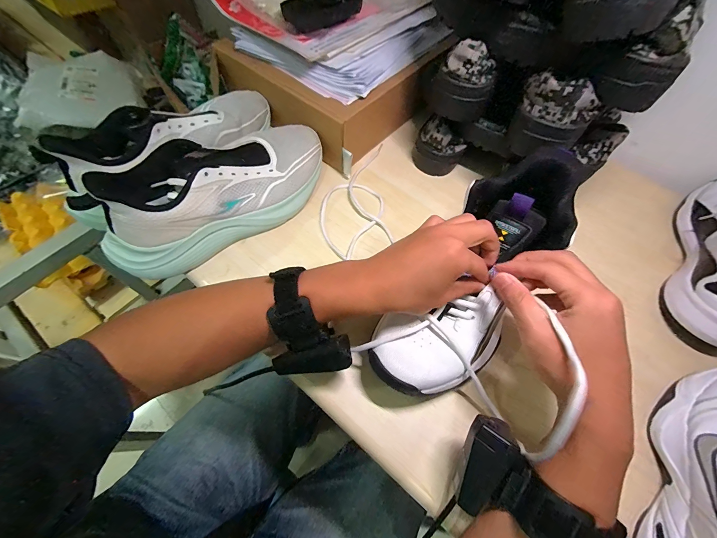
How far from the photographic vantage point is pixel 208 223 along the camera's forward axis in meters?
0.338

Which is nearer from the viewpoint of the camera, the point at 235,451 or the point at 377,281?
the point at 377,281

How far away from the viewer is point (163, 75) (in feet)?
2.134

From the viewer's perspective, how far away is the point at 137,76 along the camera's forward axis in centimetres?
91.2

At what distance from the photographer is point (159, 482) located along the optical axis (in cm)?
41.0

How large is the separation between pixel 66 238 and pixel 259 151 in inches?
13.70

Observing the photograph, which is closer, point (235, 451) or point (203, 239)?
point (203, 239)

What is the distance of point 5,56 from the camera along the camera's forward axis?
3.000 feet

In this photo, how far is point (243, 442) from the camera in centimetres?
47.3

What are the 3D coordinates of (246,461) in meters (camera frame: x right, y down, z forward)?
(-0.173, 0.295, 0.466)

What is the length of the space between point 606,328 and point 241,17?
1.906 ft

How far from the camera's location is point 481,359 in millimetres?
308

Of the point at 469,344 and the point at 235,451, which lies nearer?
the point at 469,344

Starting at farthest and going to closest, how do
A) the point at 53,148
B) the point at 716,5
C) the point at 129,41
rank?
1. the point at 129,41
2. the point at 716,5
3. the point at 53,148

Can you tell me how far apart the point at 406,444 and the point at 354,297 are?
0.163 metres

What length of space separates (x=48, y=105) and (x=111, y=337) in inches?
34.19

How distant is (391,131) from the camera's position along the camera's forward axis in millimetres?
502

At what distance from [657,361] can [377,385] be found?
32.9 cm

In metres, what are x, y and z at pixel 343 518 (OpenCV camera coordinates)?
(-0.022, 0.361, 0.439)

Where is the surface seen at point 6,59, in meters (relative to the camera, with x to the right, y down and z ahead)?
(-1.066, -0.636, 0.917)

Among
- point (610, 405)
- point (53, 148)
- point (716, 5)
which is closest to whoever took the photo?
point (610, 405)

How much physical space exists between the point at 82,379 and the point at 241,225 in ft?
0.676

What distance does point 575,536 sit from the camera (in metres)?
0.195
